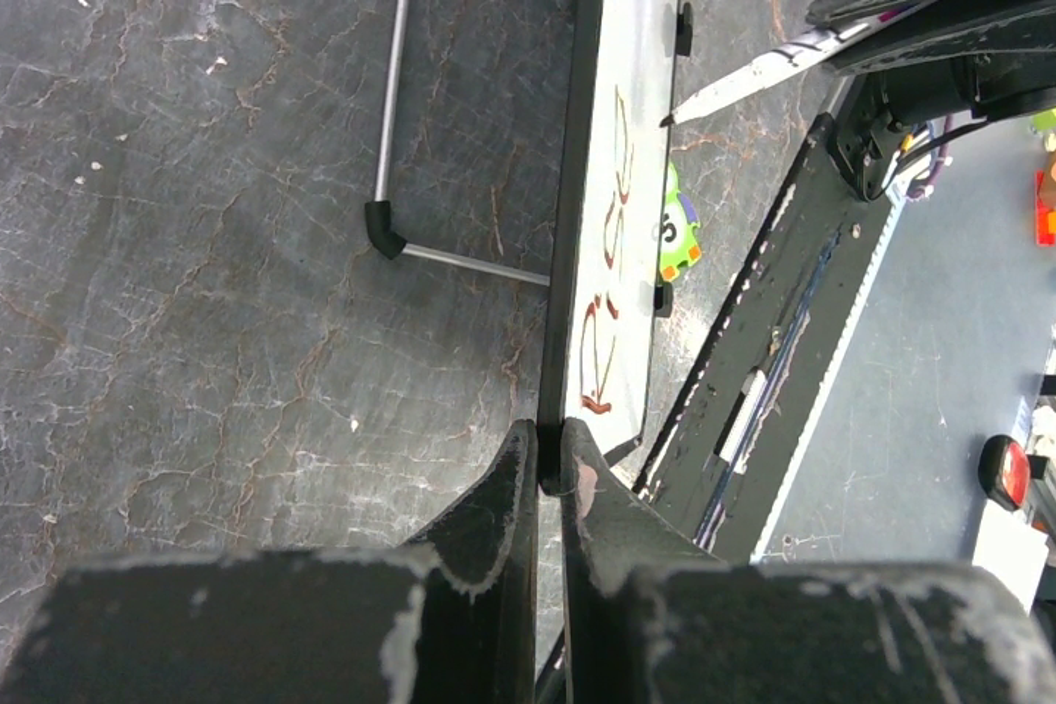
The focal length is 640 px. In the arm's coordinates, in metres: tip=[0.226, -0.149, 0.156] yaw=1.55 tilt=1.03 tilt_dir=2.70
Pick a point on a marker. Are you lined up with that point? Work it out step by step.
Marker: at (784, 62)
Spot straight below the gripper: (357, 404)
Offset right in the picture: about 0.082 m
Offset up in the picture: about 0.108 m
Picture right, in the arm's axes = (cos(yaw), sin(yaw)) = (cos(1.55), sin(1.55)) = (0.021, 1.000)
Picture up, in the arm's axes = (-sin(yaw), cos(yaw)) = (-1.000, 0.021)
Move = offset right * picture right + offset up * picture up = 0.082 * (0.021, 1.000) + 0.108 * (-1.000, 0.021) = (-0.106, 0.084) m
Target = tip + move = (0.226, -0.149) + (-0.106, 0.084) = (0.120, -0.065) m
Length of the move = sqrt((-0.106)^2 + 0.084^2) = 0.135 m
Lined up (within 0.02 m)? 0.135 >= 0.02, so no
